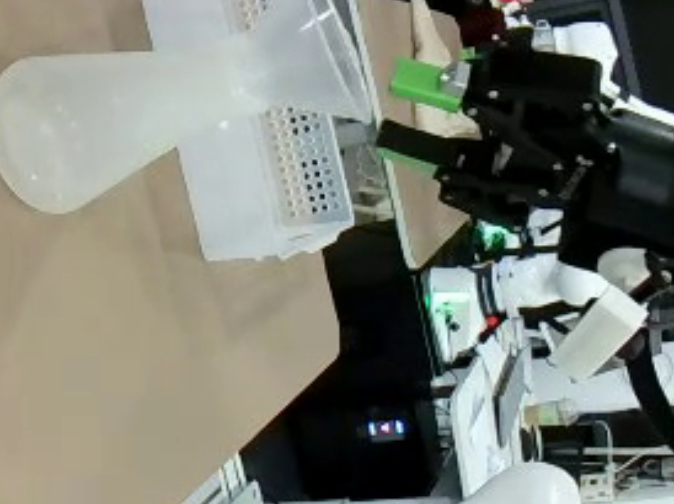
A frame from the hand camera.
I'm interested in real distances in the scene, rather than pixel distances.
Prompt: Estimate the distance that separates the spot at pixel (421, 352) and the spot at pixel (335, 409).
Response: approximately 90 centimeters

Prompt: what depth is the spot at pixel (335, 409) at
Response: approximately 283 centimeters

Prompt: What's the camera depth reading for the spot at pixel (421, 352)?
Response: approximately 200 centimeters

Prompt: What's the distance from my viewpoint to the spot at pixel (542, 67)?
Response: approximately 44 centimeters

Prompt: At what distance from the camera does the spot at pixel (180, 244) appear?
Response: approximately 72 centimeters

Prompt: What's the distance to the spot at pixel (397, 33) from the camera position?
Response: approximately 200 centimeters

